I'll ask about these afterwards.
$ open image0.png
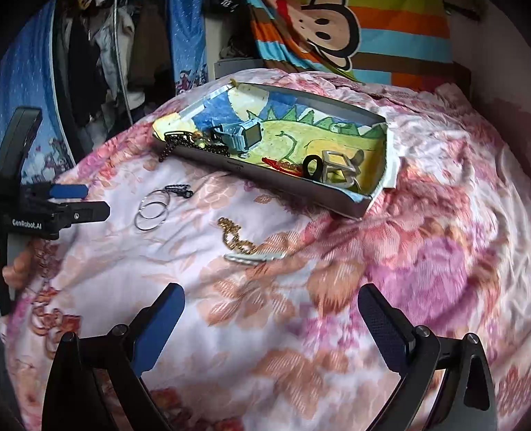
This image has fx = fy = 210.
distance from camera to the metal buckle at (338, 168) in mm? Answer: I'd say 217 millimeters.
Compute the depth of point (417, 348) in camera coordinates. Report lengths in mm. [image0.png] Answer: The camera is 50 millimeters from point (417, 348).
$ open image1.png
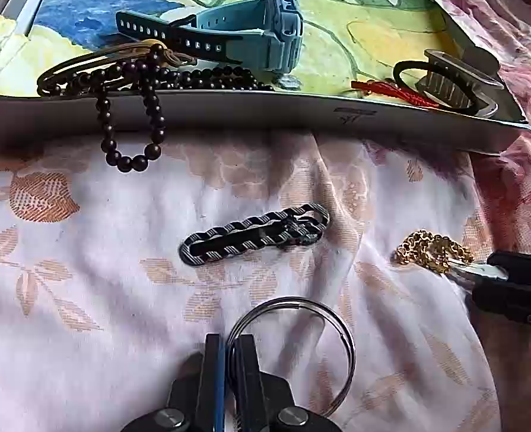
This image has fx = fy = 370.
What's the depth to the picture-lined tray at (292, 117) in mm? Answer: 172 millimeters, roughly.
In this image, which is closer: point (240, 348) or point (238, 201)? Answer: Point (240, 348) is nearer the lens.
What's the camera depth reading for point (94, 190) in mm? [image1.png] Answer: Looks like 138 millimeters.
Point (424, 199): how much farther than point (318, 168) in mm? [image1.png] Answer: 31 millimeters more distance.
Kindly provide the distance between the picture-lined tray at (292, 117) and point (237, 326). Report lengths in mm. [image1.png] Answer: roughly 102 millimeters
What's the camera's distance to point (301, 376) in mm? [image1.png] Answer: I'd estimate 118 millimeters.
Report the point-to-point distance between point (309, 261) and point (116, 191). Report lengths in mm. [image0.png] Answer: Approximately 279 millimeters.
